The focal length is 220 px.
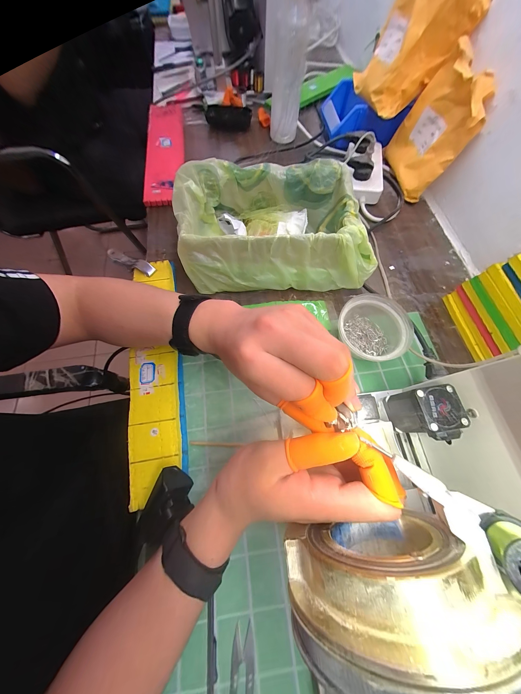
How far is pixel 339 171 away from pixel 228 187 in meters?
0.16

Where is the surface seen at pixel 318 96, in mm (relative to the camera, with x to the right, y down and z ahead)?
(150, -649, 567)

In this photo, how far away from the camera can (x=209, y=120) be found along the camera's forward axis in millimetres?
523

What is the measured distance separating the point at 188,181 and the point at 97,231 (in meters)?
1.38

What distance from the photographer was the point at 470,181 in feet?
1.30

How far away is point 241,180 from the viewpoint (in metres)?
0.32

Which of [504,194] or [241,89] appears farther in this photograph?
[241,89]

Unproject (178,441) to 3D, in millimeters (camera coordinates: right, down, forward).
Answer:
(-101, 116, 269)

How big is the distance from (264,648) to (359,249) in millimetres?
471

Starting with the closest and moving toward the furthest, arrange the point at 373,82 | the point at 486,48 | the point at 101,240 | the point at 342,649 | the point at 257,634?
the point at 342,649, the point at 257,634, the point at 486,48, the point at 373,82, the point at 101,240

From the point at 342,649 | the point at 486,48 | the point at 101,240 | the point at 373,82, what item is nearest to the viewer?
the point at 342,649

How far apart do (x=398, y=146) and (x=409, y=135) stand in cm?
2.9

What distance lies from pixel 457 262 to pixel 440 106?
27.3cm

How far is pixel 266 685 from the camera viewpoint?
0.21 meters

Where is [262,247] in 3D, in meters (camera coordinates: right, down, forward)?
(0.003, -0.136, 0.299)

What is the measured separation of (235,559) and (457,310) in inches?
18.76

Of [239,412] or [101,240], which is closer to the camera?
[239,412]

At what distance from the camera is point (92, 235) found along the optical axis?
1323 mm

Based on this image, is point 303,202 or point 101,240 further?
point 101,240

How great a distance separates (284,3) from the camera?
0.29 metres

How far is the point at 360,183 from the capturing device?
17.38 inches

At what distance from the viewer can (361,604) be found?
102 millimetres

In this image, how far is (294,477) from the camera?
0.16m
